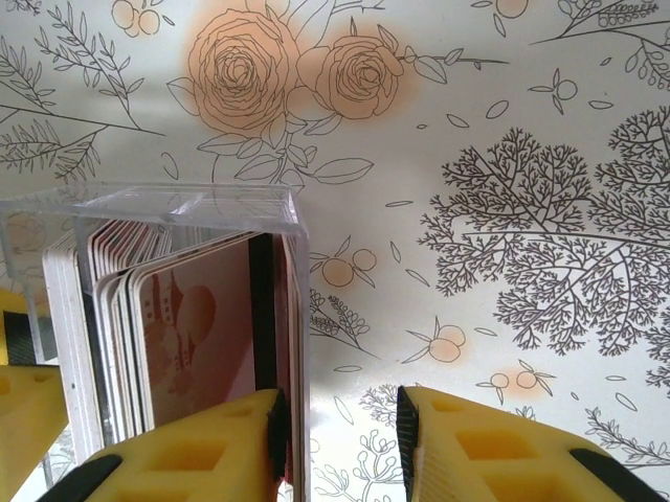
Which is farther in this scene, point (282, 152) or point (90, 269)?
point (282, 152)

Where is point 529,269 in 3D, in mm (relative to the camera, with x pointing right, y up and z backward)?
(64, -6, -136)

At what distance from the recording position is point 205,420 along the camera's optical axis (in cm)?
7.4

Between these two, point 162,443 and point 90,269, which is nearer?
point 162,443

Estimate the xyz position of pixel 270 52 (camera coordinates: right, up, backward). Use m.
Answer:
(-0.023, 0.067, -0.137)

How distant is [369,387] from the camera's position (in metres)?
0.16

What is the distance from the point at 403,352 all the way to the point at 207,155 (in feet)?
0.34

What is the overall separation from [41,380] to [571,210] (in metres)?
0.18

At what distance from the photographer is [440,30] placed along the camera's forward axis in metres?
0.12

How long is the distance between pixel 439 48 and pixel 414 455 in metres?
0.12

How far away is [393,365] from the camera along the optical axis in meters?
0.15

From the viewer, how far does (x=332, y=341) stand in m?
0.16

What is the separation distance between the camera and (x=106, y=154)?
15.7cm

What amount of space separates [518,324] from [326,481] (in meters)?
0.10

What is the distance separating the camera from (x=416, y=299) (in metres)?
0.15

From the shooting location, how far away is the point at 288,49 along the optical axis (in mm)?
135

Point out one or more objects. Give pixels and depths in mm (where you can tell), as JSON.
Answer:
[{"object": "credit cards", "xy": [199, 335]}, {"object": "floral worktop", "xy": [525, 157], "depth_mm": 129}]
